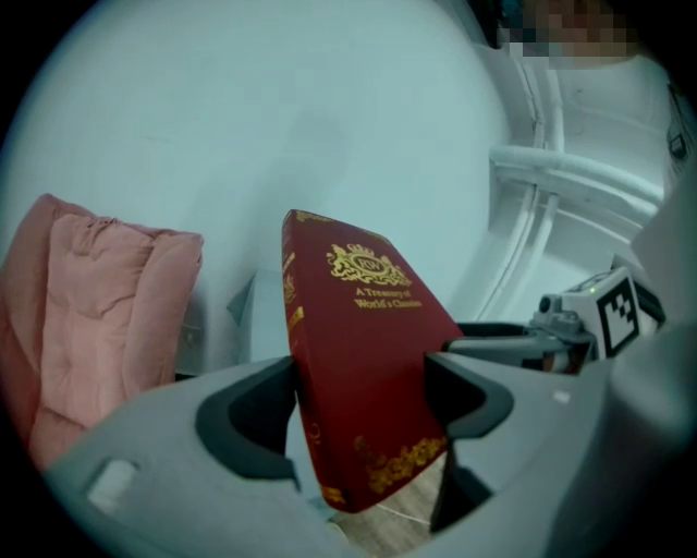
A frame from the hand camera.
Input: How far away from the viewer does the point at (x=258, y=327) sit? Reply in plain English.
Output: The z-distance from the camera to the point at (x=258, y=327) is 13.5 inches.
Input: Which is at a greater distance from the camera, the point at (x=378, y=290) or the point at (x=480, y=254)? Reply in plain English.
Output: For the point at (x=378, y=290) versus the point at (x=480, y=254), the deeper object is the point at (x=480, y=254).
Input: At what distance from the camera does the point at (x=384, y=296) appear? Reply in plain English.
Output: The point at (x=384, y=296) lies at roughly 5.2 inches from the camera.
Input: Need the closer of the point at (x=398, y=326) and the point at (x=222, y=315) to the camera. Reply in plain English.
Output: Of the point at (x=398, y=326) and the point at (x=222, y=315), the shallower in depth is the point at (x=398, y=326).
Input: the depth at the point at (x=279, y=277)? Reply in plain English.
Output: The point at (x=279, y=277) is at a depth of 23.3 inches.
